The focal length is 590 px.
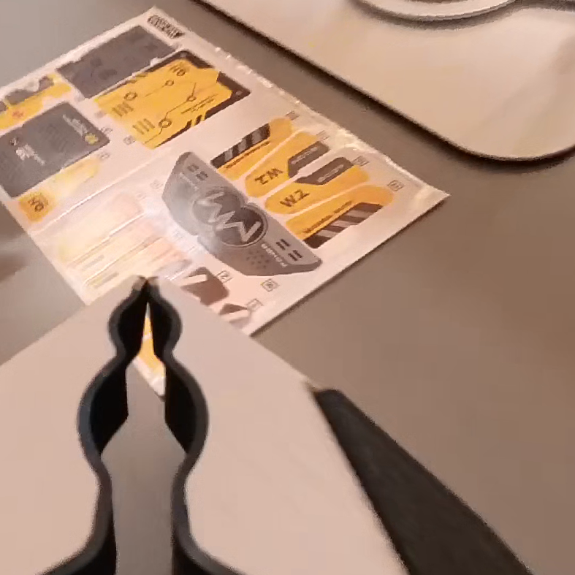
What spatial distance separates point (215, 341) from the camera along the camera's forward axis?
0.109 metres

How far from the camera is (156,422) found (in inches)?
6.94

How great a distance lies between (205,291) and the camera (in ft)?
0.681

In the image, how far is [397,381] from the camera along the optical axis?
0.620 feet

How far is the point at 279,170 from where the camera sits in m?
0.243

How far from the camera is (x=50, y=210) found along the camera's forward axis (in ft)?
0.755

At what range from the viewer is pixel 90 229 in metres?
0.224
